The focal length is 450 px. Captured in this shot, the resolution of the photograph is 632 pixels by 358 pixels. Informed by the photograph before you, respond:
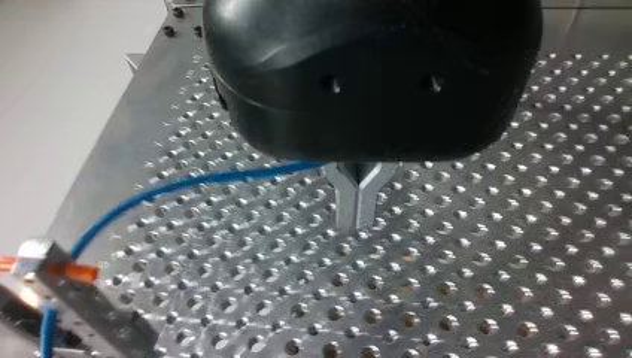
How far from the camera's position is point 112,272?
27.4 cm

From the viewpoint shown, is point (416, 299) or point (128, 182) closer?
point (416, 299)

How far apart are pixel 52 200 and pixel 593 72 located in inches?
16.56

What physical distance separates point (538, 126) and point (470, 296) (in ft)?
0.49

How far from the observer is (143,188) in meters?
0.31

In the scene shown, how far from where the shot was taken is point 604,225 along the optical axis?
272 mm

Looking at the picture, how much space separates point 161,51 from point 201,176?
0.16 m

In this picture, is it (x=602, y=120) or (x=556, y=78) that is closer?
(x=602, y=120)

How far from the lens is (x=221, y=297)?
0.26 meters

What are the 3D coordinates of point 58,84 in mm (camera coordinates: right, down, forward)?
(-239, -99, 415)

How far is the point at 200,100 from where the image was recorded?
36.3 centimetres

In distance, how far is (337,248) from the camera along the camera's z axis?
0.27 m

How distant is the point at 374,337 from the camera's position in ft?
0.79

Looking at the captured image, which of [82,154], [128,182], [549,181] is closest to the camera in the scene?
[549,181]

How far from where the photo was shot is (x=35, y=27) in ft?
1.58

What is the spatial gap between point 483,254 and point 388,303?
0.211ft

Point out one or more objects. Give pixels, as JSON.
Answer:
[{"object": "clip", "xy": [58, 261]}]

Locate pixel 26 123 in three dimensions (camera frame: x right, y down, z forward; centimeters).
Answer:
(-24.9, -5.9, 38.4)
